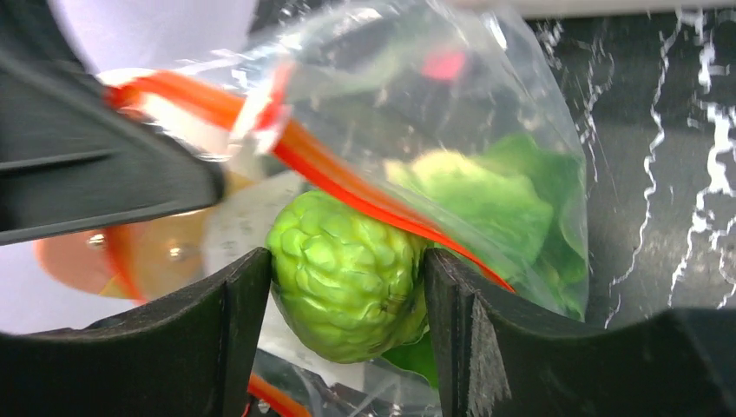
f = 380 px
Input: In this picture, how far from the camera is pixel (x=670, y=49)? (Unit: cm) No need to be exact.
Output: 28 cm
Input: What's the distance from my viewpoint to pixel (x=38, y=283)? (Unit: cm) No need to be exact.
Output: 58 cm
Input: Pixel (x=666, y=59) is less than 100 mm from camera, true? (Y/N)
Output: N
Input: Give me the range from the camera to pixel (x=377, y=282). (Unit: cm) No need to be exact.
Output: 13 cm
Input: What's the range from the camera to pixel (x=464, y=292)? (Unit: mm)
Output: 99 mm
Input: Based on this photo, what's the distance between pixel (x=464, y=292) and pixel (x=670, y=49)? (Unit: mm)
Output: 313 mm
